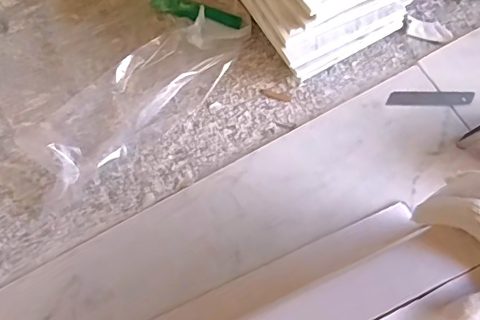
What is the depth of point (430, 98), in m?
0.573
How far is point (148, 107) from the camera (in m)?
0.546
